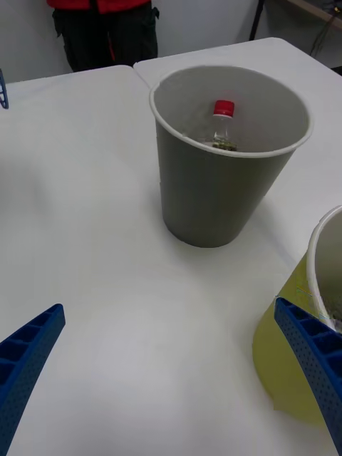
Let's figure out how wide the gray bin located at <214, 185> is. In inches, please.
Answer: 7.5 inches
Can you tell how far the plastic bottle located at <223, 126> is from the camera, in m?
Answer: 0.441 meters
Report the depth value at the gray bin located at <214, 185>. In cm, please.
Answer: 34.5 centimeters
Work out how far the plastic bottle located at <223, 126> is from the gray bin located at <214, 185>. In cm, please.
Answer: 14.9 centimeters
